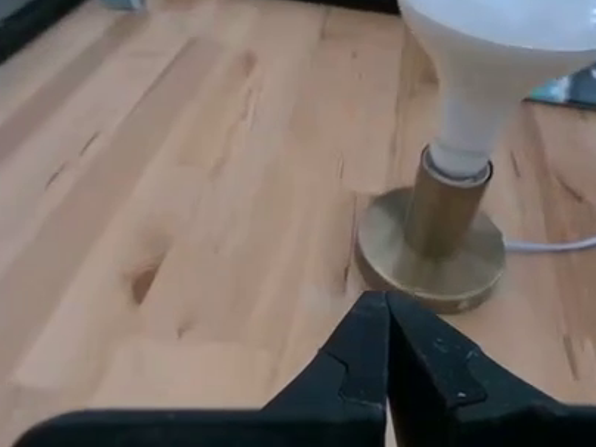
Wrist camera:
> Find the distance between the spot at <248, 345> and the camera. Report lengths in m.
~0.256 m
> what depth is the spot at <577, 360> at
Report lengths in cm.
~24.6 cm
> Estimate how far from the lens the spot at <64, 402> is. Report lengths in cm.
~23.5 cm
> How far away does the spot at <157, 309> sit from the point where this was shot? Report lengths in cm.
~27.3 cm
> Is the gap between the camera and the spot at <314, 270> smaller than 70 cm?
yes
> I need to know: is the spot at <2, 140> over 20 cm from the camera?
yes
